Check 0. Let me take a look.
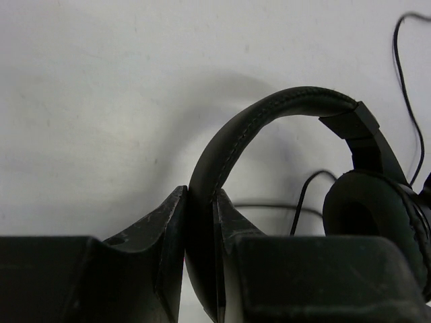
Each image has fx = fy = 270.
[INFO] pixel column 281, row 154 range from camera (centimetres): 23.2
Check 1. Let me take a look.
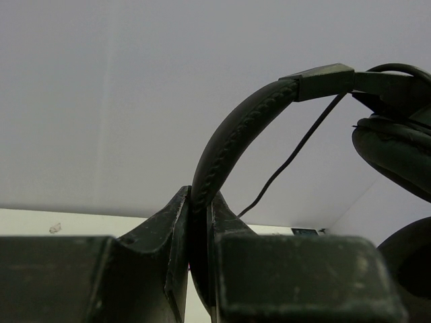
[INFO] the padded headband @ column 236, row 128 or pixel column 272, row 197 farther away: pixel column 272, row 197
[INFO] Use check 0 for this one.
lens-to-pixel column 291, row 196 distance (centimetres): 23.8
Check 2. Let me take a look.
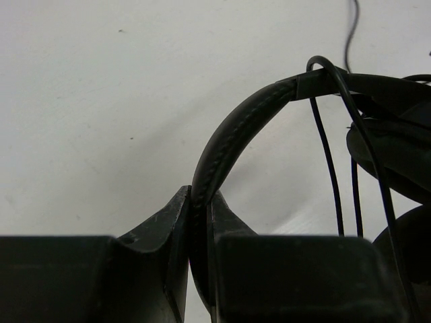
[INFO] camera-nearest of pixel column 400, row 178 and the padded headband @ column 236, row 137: padded headband @ column 236, row 137
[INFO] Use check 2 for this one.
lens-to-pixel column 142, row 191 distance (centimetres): 34.2
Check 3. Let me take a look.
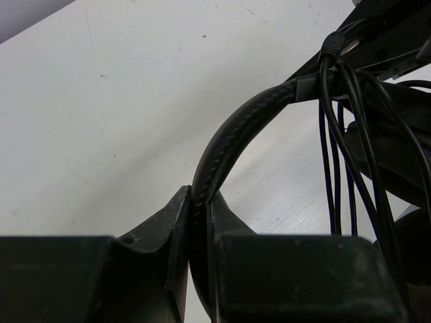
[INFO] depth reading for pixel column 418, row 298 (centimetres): 13.4
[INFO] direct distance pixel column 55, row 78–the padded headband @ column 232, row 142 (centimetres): 48.2
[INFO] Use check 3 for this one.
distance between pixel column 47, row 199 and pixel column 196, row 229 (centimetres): 40.7
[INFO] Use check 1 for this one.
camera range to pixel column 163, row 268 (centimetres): 5.6
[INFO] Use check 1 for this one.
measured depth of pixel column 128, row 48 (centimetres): 46.7
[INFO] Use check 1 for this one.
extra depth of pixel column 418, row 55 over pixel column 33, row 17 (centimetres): 16.0
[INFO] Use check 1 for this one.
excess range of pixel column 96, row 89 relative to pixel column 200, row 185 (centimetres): 38.9
